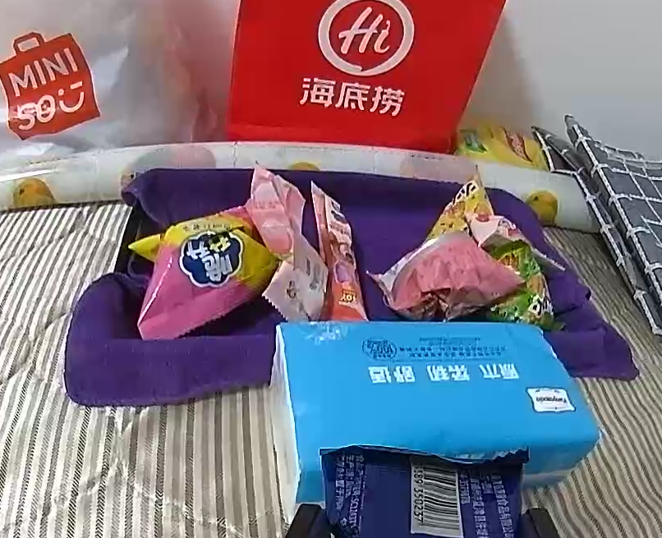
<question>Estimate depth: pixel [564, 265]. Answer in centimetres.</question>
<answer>Roughly 39.0 centimetres.</answer>
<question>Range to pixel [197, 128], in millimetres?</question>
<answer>About 493 millimetres from the camera.</answer>
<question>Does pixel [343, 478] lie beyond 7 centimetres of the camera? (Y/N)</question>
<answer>Y</answer>
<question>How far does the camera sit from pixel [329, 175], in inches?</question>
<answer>Roughly 17.4 inches from the viewpoint.</answer>
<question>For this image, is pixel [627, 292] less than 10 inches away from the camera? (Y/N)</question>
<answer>N</answer>
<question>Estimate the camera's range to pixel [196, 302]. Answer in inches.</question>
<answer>Pixel [196, 302] sits about 11.4 inches away.</answer>
